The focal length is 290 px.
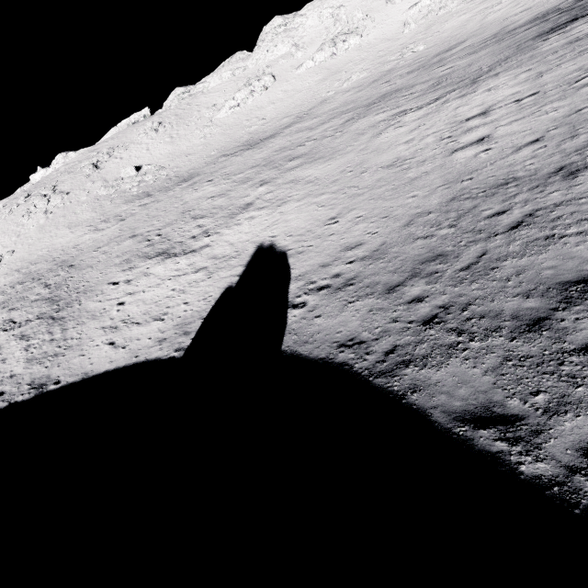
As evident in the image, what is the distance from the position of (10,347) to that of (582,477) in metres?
27.9

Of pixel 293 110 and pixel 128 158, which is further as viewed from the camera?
pixel 128 158

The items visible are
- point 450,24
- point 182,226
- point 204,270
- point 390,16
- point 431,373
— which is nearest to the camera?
point 431,373

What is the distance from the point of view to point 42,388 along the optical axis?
1526cm

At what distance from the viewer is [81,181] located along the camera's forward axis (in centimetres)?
4666

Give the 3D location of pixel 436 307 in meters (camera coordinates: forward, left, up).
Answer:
(8.28, -4.02, -0.38)

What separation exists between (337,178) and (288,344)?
13.6 m

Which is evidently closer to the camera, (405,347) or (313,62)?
(405,347)

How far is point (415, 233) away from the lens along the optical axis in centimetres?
1160

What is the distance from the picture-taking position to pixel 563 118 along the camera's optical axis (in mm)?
11484

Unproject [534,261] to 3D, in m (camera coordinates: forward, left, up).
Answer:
(7.59, -6.20, 0.84)

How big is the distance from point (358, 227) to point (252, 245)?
7.38 m

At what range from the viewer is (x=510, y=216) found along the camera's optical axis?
9344 millimetres

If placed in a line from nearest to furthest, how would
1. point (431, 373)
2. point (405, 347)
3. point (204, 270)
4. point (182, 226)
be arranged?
point (431, 373), point (405, 347), point (204, 270), point (182, 226)

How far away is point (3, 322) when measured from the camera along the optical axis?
76.7 ft

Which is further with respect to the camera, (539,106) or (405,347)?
(539,106)

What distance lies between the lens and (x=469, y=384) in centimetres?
613

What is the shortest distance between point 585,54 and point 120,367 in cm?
2712

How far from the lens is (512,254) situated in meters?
8.16

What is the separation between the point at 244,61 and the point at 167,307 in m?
68.5

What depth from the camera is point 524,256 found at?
7.88 meters

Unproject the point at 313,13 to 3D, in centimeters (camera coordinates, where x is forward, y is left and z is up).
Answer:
(5819, -391, 5555)

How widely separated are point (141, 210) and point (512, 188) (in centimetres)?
3557
